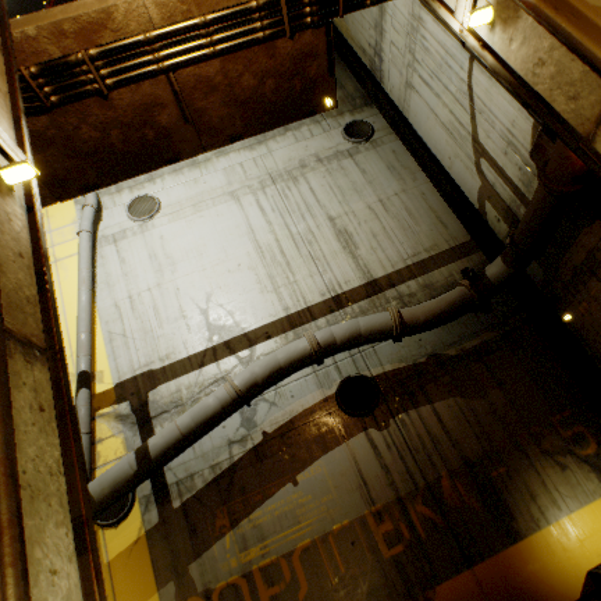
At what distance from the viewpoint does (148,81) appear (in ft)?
17.5

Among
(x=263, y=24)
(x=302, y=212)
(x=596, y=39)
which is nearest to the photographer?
(x=596, y=39)

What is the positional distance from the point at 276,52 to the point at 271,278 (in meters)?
4.93

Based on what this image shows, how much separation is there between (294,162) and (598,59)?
951 cm

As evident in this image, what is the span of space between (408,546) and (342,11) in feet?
25.1

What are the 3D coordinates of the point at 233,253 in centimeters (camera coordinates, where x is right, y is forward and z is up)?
(-146, 1023, 103)

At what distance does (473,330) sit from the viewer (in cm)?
856

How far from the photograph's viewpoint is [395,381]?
27.1 feet

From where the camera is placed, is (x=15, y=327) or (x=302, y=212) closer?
(x=15, y=327)

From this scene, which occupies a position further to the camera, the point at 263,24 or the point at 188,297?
the point at 188,297

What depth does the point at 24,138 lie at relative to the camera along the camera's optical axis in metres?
3.49

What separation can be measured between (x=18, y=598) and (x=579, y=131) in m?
3.77

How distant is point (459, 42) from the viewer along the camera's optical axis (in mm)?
7534

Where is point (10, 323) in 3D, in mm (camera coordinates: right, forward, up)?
(-1426, 2360, -119)

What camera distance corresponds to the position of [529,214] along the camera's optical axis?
6.50 m

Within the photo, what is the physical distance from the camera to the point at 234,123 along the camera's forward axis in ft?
20.2

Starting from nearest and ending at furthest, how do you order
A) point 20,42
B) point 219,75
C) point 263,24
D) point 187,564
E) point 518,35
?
point 518,35 < point 20,42 < point 263,24 < point 219,75 < point 187,564

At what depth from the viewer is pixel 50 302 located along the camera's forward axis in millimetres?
2744

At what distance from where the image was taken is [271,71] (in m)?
5.74

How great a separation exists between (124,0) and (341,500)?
288 inches

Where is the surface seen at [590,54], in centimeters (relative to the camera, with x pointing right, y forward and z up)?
(159, 233, 134)

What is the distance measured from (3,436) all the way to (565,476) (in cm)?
808
